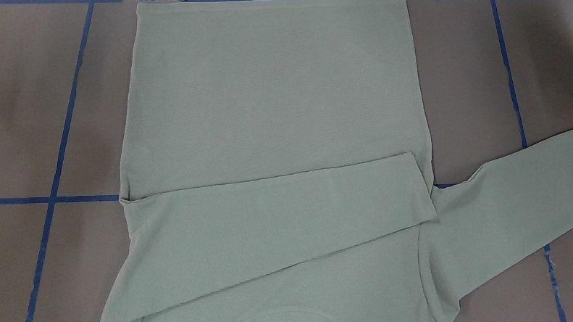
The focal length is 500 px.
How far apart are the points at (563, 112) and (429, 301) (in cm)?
43.4
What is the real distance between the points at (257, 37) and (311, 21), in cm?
11.1
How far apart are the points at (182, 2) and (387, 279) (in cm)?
64.5
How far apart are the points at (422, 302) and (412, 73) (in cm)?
40.4
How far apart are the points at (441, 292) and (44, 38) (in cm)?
83.8
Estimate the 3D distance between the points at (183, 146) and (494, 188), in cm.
53.4
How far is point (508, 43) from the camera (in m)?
0.978
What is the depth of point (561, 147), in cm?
88.5
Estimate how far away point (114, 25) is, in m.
0.959
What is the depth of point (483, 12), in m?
1.010
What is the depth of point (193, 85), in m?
0.907
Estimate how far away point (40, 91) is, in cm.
88.9
